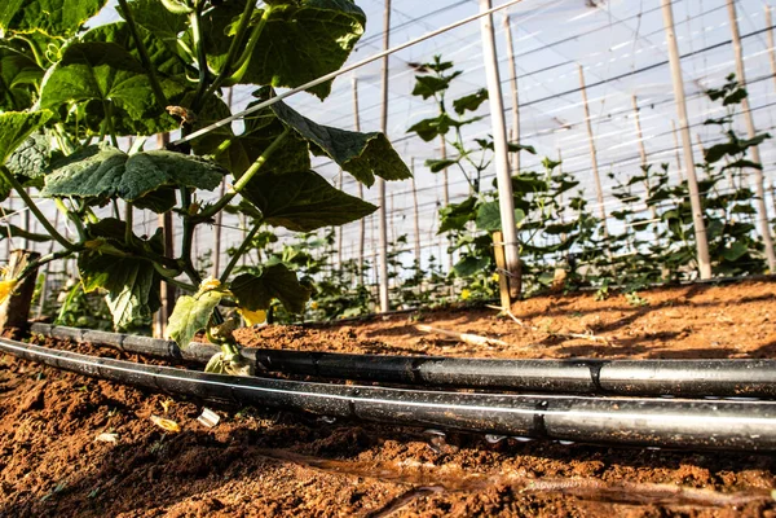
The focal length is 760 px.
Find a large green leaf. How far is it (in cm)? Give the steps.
Position in the image: (128, 174)
Opposite edges: (45, 178), (223, 170)
Size in pixels = √((223 − 45)² + (178 − 170)²) = 178 px
Real size ≈ 15.0 cm
Distance = focal length × real size ÷ size in pixels = 760 × 15.0 ÷ 178 = 64.0 cm
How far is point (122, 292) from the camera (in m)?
0.771
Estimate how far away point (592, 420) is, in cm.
56.4
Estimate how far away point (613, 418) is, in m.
0.560
